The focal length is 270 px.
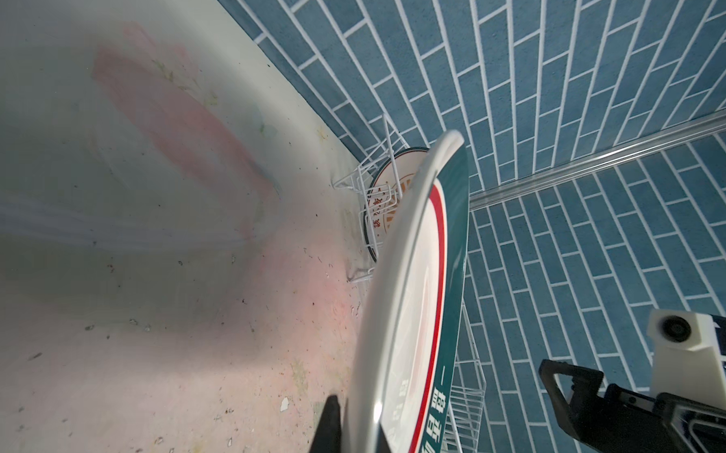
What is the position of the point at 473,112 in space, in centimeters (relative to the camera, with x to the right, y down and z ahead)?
(20.6, -19.9, 54.0)

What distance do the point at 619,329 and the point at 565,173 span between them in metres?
0.350

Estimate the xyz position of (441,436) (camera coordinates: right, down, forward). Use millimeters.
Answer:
(53, 133, 181)

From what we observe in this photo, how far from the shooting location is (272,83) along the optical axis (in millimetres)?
364

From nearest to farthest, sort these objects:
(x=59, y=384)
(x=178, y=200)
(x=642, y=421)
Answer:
1. (x=59, y=384)
2. (x=178, y=200)
3. (x=642, y=421)

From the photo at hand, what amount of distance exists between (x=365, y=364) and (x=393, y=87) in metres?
0.477

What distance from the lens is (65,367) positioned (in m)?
0.127

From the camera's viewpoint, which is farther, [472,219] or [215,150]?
[472,219]

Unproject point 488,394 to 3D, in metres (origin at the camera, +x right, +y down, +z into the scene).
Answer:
(0.310, 0.391, 0.676)

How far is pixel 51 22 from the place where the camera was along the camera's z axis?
16.5cm

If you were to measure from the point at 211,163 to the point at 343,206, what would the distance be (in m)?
0.237

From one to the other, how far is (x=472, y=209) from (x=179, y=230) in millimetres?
762

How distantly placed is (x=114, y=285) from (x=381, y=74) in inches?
16.78

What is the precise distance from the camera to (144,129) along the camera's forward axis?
0.196 m

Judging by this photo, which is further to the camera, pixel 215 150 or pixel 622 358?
pixel 622 358

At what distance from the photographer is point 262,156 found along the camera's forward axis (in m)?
0.307

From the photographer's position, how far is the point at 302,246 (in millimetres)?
327

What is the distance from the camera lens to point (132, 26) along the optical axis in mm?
212

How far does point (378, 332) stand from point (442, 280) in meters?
0.129

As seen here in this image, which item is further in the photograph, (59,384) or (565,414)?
(565,414)

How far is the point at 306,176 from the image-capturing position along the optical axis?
1.234 feet

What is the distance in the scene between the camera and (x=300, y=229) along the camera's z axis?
1.090 ft

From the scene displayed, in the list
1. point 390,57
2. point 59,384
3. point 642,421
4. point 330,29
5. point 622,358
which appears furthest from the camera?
point 622,358
